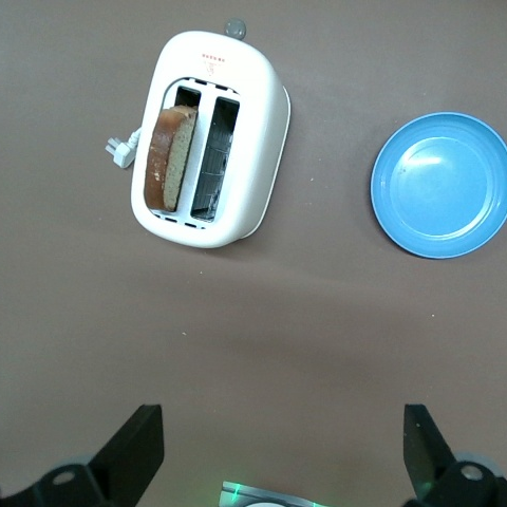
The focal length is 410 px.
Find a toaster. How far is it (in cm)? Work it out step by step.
Pixel: (212, 73)
Endpoints: (187, 244), (234, 39)
Span in pixels = √((234 − 187)² + (244 − 39)²) = 210 px
Real span ≈ 21.5 cm
Distance = focal length × real span ÷ span in pixels = 410 × 21.5 ÷ 210 = 42.0 cm
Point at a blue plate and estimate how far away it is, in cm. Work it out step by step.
Pixel: (445, 174)
Endpoints: (443, 112), (443, 258)
Span in pixels = 258 − 112 = 146 px
Real span ≈ 19.8 cm
Distance = focal length × real span ÷ span in pixels = 410 × 19.8 ÷ 146 = 55.6 cm
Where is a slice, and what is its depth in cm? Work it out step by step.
Pixel: (174, 127)
Endpoints: (156, 208), (178, 106)
Span in pixels = √((178 − 156)² + (208 − 106)²) = 104 px
Real span ≈ 10.2 cm
Distance = focal length × real span ÷ span in pixels = 410 × 10.2 ÷ 104 = 40.2 cm
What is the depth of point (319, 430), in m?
0.650
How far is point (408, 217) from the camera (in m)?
0.580
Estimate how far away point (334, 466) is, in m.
0.660
